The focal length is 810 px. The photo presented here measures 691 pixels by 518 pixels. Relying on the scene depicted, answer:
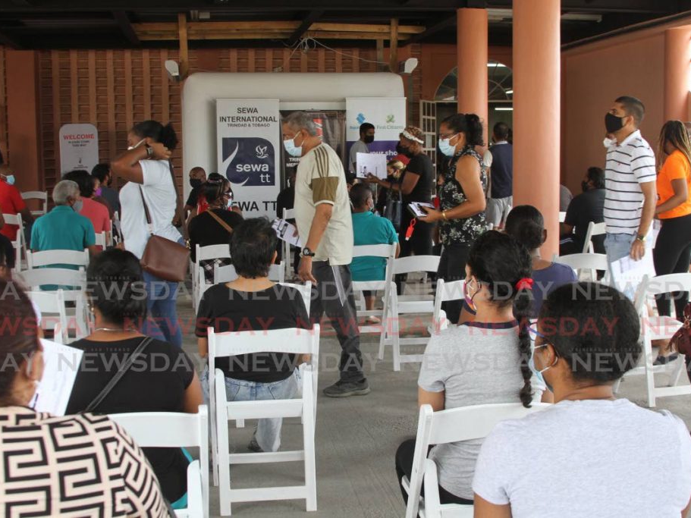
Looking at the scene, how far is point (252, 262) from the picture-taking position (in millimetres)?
3561

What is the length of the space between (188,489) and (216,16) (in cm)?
1179

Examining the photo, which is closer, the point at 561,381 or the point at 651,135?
the point at 561,381

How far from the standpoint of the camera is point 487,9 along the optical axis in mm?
11254

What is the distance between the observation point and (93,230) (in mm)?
6107

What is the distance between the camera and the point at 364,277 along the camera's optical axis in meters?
6.09

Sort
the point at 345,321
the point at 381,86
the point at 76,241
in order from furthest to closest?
the point at 381,86 > the point at 76,241 > the point at 345,321

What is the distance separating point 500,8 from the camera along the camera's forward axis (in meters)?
11.3

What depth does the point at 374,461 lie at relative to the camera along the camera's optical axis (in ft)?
12.5

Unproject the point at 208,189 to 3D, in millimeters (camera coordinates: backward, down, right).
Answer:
(-6486, -552, -1098)

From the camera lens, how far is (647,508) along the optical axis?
158 centimetres

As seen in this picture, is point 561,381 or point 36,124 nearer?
point 561,381

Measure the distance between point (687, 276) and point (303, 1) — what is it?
7367mm

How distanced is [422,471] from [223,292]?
5.14 ft

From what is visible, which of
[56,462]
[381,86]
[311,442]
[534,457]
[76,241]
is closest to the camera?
[56,462]

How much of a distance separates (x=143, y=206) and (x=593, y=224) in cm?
445

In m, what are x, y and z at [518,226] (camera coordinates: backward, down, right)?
(-3.65, -0.15, 0.78)

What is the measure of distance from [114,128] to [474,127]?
34.6ft

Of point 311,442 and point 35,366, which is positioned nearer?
point 35,366

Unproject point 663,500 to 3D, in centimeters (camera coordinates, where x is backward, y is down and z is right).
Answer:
(-159, 47, 62)

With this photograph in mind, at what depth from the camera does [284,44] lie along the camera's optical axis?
1402 cm

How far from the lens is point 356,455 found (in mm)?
3905

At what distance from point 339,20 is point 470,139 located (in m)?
9.02
